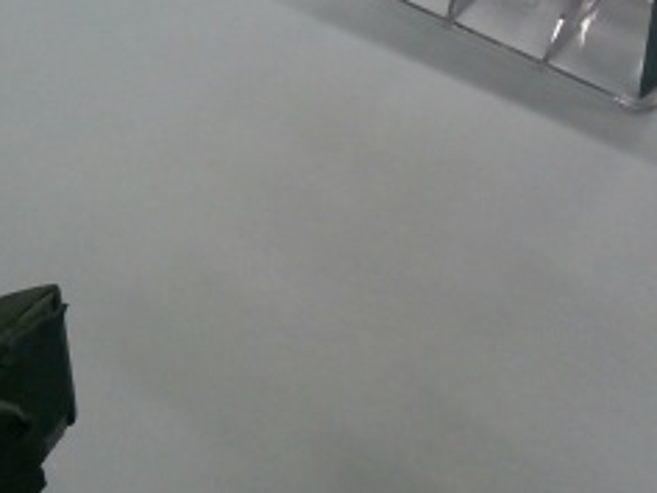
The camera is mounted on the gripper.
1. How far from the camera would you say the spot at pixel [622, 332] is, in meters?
About 0.182 m from the camera.
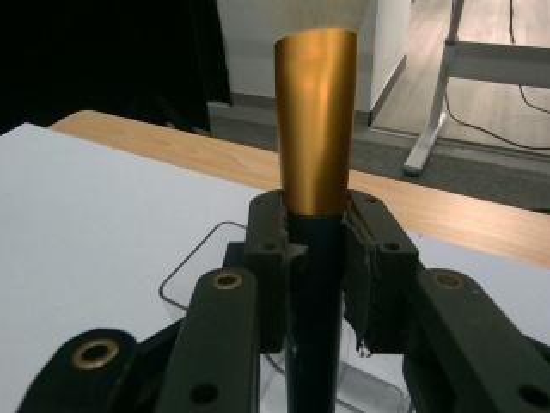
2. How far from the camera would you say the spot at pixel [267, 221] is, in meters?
About 0.089 m from the camera.
